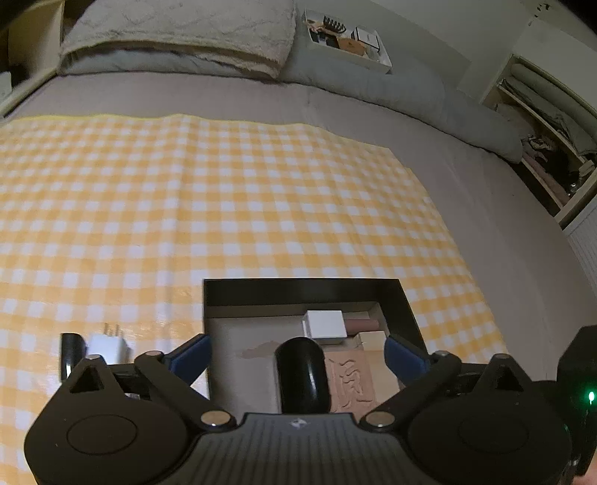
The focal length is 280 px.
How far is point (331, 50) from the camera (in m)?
0.71
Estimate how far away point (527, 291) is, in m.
0.51
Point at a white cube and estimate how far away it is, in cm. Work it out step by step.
Position in the image: (322, 325)
Opposite edges: (324, 310), (324, 343)
Size in pixels = 343 - 310 = 33 px
Physical size: about 3.5 cm
Depth = focal length * physical size / size in pixels = 280 * 3.5 / 33 = 29.7 cm
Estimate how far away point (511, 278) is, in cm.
50.9
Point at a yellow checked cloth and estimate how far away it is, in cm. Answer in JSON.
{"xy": [119, 214], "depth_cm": 31.2}
